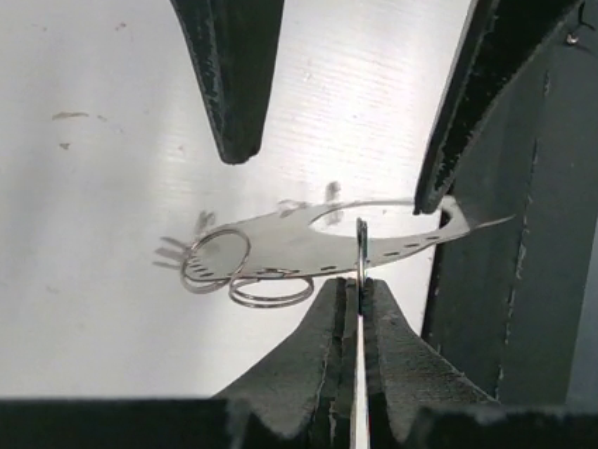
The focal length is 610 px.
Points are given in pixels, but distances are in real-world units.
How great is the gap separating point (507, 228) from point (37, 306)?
0.985 ft

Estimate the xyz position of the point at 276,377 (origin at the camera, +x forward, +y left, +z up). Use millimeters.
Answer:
(87, 3, -21)

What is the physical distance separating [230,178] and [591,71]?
27.8 cm

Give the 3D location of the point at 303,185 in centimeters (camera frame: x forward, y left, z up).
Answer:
(37.9, -0.4, 2.4)

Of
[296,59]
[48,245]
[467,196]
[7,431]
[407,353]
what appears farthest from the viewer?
[467,196]

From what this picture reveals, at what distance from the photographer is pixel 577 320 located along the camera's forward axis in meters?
0.445

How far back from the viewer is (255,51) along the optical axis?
0.129 m

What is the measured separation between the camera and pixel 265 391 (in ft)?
0.265

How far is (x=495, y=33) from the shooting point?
9.2 centimetres

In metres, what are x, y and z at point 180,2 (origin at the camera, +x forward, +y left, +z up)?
(0.108, 0.020, 0.038)

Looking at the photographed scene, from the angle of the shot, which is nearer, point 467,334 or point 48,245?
point 48,245

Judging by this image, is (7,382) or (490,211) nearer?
(7,382)

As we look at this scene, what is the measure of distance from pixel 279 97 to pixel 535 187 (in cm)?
19.6

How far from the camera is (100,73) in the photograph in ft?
1.126

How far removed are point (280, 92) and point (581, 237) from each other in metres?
0.250

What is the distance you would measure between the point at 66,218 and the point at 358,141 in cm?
17.4

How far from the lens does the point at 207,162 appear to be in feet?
1.190

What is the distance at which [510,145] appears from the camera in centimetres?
41.6

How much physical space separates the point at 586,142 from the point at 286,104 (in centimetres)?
23.0

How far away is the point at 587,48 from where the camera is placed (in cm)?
42.7

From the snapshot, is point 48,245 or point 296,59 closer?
point 48,245

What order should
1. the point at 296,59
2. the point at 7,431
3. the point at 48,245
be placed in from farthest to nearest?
the point at 296,59, the point at 48,245, the point at 7,431

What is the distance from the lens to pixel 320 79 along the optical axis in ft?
1.232
